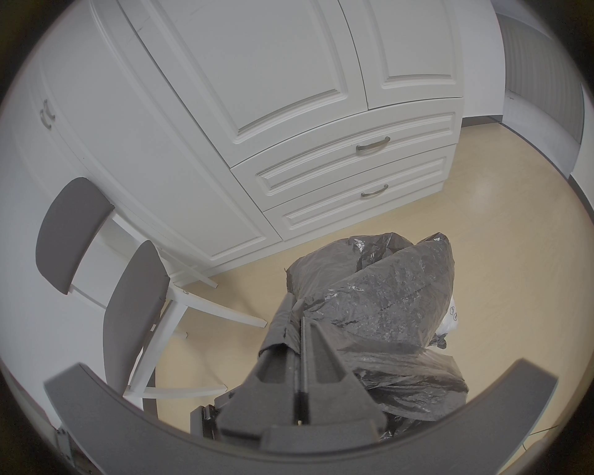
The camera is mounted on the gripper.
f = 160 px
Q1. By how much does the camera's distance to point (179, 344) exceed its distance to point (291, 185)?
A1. about 18.0 cm

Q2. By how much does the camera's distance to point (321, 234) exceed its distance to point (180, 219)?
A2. about 21.6 cm

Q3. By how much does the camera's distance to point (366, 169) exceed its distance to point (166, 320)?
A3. about 20.6 cm

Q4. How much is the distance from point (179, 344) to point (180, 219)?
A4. about 71.2 cm

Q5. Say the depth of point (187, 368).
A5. about 55.7 cm

